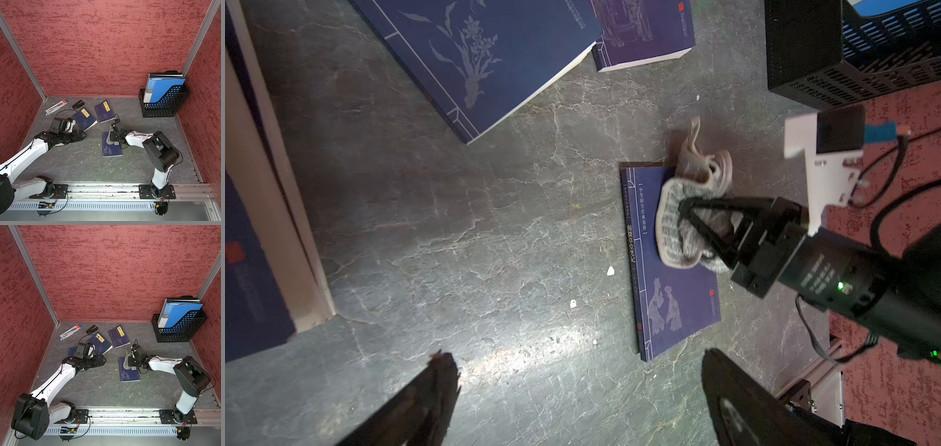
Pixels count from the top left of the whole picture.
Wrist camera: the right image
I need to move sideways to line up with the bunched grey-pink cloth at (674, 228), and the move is 10.4 cm right.
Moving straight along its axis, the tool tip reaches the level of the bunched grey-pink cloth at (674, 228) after 18.1 cm.
